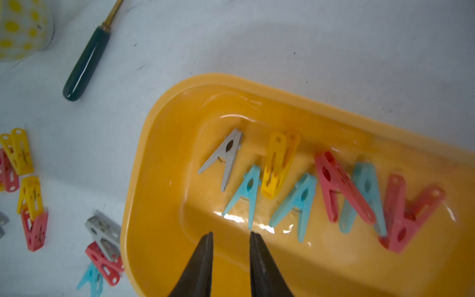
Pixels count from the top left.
Making a two-panel strip of the teal clothespin at x=299, y=199 and the grey clothespin at x=226, y=152 arranged as they are in the photo, which panel goes on the left, the grey clothespin at x=226, y=152 or the teal clothespin at x=299, y=199?

The grey clothespin

Using top-left origin pixel coordinates, which of the grey clothespin at x=226, y=152 or the teal clothespin at x=299, y=199 has the maximum vertical coordinate?

The teal clothespin

In standard pixel coordinates, does the teal clothespin at x=299, y=199 have a larger x-coordinate than the grey clothespin at x=226, y=152?

Yes

